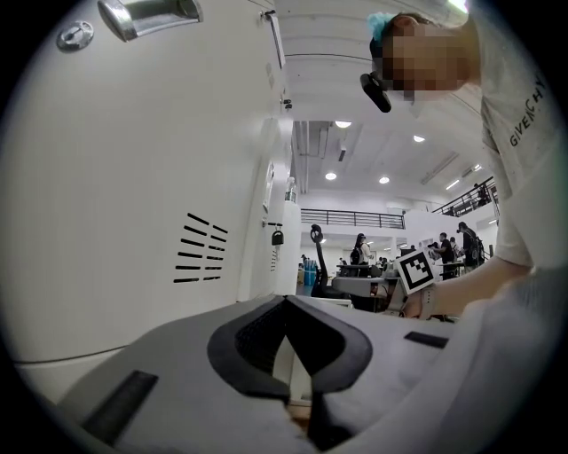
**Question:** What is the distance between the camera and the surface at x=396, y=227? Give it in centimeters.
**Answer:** About 599.7cm.

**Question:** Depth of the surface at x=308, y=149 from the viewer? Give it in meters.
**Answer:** About 4.549m.

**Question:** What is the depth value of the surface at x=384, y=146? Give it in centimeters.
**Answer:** About 398.9cm.

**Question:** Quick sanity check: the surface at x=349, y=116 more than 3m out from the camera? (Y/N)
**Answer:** N.

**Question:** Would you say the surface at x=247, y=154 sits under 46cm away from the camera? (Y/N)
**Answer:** Y.

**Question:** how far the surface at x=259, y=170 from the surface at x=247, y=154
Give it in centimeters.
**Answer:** About 5.5cm.

